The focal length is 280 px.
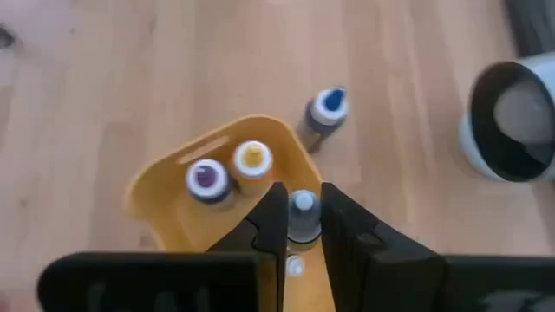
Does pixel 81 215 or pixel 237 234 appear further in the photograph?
pixel 81 215

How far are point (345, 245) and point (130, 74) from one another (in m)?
0.33

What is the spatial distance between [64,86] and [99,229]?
0.16 m

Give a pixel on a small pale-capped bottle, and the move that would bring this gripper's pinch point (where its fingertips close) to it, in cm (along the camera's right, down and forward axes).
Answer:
(302, 215), offset (-0.1, 0.4, -0.5)

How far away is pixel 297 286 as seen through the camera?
0.915ft

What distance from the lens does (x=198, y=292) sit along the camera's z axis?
3.6cm

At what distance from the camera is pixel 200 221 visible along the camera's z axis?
286mm

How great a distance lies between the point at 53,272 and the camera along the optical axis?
3.4 centimetres

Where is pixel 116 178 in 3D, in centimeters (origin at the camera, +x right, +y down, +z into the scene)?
(-16.5, 2.4, 29.0)

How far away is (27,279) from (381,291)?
335 millimetres

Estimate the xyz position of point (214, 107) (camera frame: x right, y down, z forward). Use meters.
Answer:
(-0.070, -0.054, 0.320)

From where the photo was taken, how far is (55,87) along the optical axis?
1.012ft

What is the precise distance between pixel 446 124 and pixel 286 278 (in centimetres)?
26.1

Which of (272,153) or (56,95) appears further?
(56,95)

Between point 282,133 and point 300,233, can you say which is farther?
point 282,133

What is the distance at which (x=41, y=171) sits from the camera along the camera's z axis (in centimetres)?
28.5

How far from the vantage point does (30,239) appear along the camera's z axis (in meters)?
0.27

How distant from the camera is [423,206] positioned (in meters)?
0.31
